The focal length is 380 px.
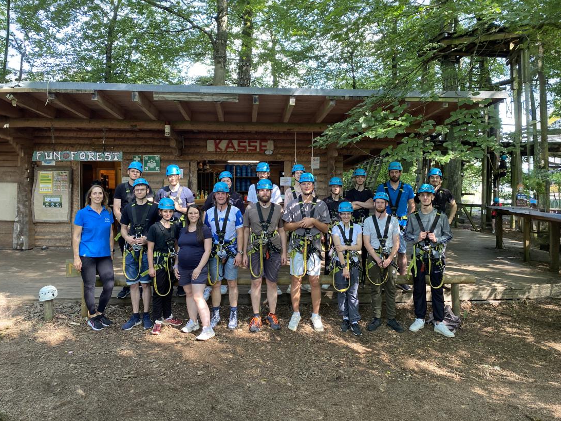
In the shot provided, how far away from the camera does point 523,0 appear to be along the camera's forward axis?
465 centimetres

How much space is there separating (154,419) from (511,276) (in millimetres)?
6531

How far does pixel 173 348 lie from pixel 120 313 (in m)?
1.55

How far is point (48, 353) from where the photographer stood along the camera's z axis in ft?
14.4

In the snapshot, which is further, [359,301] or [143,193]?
[359,301]

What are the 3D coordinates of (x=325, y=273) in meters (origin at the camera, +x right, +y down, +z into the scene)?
(0.66, 0.90, 5.51)

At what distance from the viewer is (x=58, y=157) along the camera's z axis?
875 centimetres

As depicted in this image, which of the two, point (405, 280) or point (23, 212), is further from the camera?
point (23, 212)

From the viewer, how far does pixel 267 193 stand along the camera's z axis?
16.2 feet

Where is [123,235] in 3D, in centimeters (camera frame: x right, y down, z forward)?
(-210, 32, 502)

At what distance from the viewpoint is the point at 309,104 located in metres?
7.78

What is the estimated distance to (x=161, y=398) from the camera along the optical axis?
3532 mm

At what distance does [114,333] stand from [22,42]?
16736mm

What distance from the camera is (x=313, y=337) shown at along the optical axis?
4.89m

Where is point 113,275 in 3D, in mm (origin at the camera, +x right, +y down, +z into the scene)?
(-2213, 859, 5010)

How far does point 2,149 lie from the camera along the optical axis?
9.48m

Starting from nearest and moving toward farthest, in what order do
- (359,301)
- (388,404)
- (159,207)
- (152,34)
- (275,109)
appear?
1. (388,404)
2. (159,207)
3. (359,301)
4. (275,109)
5. (152,34)

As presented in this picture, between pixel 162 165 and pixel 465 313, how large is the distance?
7466 mm

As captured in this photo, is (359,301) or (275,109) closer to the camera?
(359,301)

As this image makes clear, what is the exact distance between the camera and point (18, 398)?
345 cm

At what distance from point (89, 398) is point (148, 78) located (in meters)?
16.5

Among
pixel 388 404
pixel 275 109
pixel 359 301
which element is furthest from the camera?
pixel 275 109

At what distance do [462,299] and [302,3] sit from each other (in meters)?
8.02
